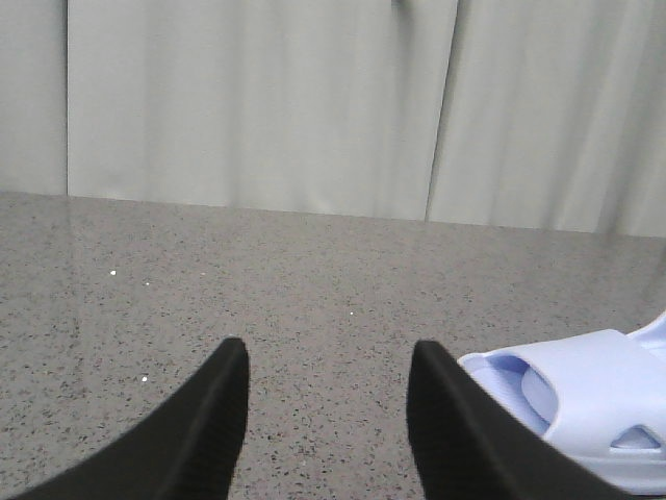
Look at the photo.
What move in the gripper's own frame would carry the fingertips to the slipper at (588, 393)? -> 13.8 cm to the right, 10.7 cm down, 12.9 cm forward.
